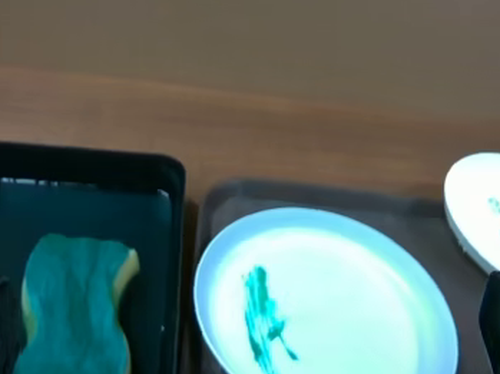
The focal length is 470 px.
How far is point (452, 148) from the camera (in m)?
0.586
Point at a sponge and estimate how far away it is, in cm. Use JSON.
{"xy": [82, 268], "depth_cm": 30.5}
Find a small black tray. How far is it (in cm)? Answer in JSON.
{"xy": [15, 191], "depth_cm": 39.7}
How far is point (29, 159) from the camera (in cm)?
39.6
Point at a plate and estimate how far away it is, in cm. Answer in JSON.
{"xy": [324, 315], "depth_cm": 33.5}
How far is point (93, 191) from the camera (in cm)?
41.2
